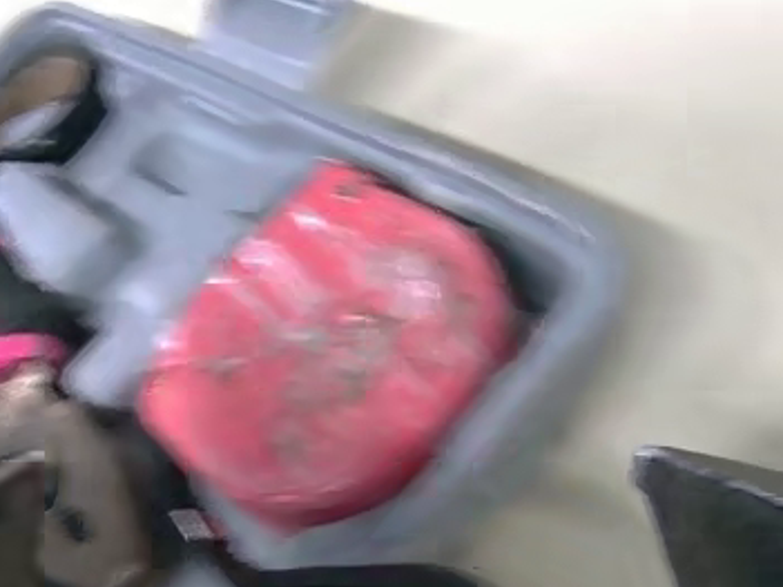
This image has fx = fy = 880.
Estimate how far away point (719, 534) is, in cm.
8.4
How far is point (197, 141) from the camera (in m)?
0.182
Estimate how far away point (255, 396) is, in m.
0.137
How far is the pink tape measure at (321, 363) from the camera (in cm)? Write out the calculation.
Actual size ≈ 5.5 cm
Endpoints: (220, 495), (439, 213)
Size in the image = √((439 - 220)² + (495 - 213)²) = 357 px
Depth = focal length · actual size / size in the image = 880 · 5.5 / 357 = 13.6 cm
